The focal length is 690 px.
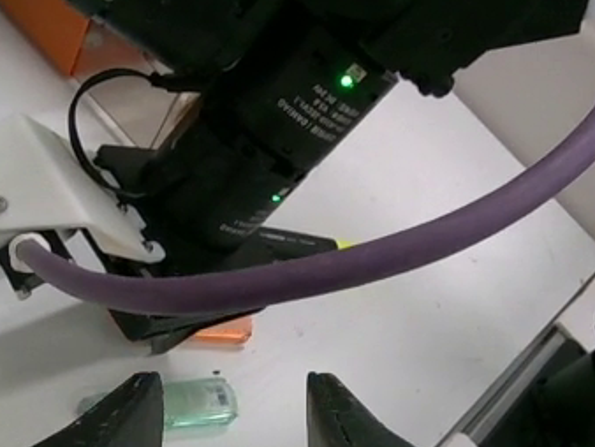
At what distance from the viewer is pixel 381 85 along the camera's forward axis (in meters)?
0.259

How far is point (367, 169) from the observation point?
630 millimetres

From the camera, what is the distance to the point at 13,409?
0.322 m

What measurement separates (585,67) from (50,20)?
54.4 cm

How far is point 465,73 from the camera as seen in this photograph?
2.713 feet

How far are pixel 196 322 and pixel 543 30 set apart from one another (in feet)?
0.641

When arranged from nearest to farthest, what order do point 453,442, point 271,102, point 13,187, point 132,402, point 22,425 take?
point 132,402, point 13,187, point 271,102, point 22,425, point 453,442

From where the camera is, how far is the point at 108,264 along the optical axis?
0.883 ft

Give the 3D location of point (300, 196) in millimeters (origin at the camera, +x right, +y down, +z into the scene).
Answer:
(1, -20, 555)

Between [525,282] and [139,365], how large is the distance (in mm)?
408

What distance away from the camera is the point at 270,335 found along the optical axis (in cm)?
44.3

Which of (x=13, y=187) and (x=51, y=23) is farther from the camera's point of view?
(x=51, y=23)

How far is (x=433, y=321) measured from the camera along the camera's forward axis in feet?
1.781

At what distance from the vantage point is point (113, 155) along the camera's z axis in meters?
0.297

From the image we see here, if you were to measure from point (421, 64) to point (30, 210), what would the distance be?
13.9 cm

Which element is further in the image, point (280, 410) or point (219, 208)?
point (280, 410)

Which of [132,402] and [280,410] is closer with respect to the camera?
[132,402]

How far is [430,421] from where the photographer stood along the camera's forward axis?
469mm

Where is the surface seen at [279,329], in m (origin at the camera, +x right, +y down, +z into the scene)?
(-0.012, 0.070, 0.449)

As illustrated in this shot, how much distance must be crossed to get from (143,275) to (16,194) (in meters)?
0.060

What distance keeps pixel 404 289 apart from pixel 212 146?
1.027 ft

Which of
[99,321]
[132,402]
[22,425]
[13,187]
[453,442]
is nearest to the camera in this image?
[132,402]

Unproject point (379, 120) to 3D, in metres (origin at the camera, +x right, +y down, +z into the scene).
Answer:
(0.079, -0.099, 0.701)
